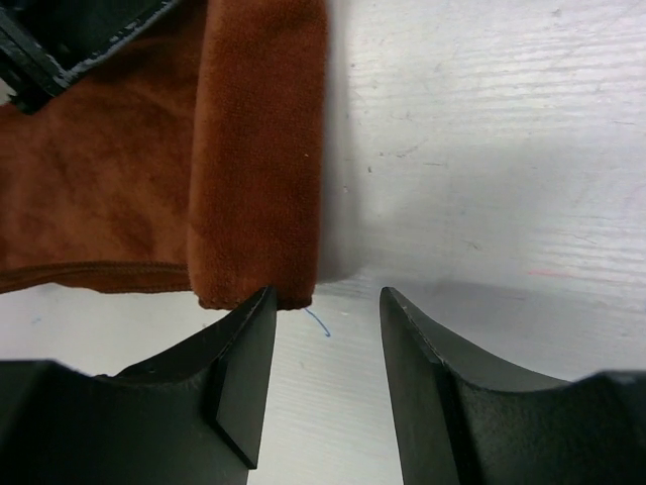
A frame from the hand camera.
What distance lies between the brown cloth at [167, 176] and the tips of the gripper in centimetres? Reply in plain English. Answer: approx 10.9cm
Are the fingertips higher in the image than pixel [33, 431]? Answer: yes
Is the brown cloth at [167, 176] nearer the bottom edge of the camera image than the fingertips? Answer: no
